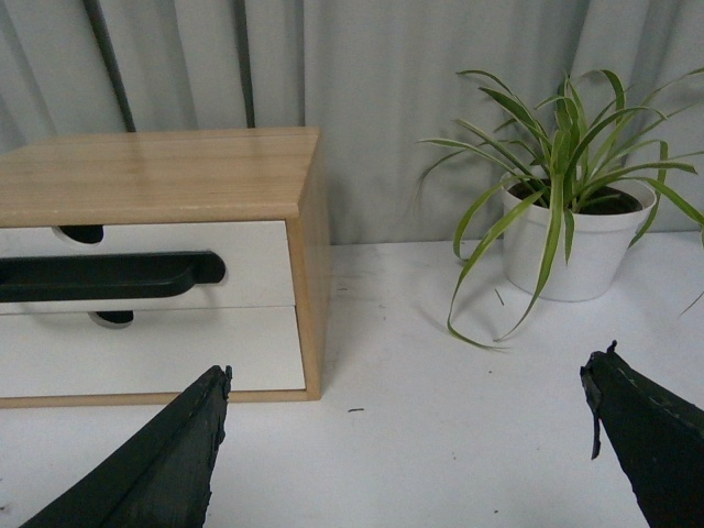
Prompt: So how far away from us is the point at [466, 376] in this picture, in inches?
Response: 18.4 in.

Prompt: The point at [636, 327] is how far from the camera, in inches?
Response: 20.8 in.

Prompt: Calculate the distance from the point at [636, 327] to the point at [519, 470]. In inches, please.
Response: 10.9 in.

